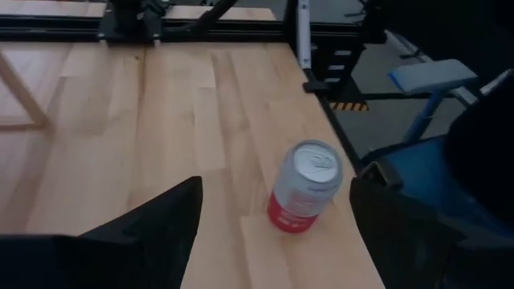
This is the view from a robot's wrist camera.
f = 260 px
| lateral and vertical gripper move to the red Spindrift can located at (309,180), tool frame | right by 39 mm and down by 61 mm |
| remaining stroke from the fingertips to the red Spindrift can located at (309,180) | 131 mm |
